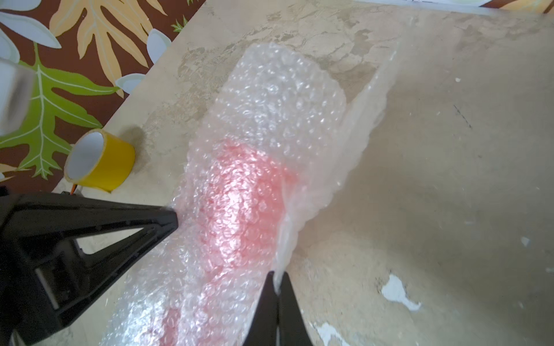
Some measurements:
### Work out how far the surface at (89, 102) is from the surface at (66, 53). Measure in cm.
Roughly 8.8 cm

### dist the surface at (173, 105) to the surface at (151, 201) (cm)?
Roughly 17.0 cm

### Looking at this photo, what's the depth of the surface at (66, 53) (cm)?
Roughly 36.9 cm

### Find the depth of the surface at (70, 129). Measure in cm.
Roughly 42.0 cm

### What depth does the camera see the surface at (405, 187) at (cm)?
Roughly 20.3 cm

### Estimate the camera's range to the surface at (151, 201). Measure in cm.
Roughly 30.2 cm

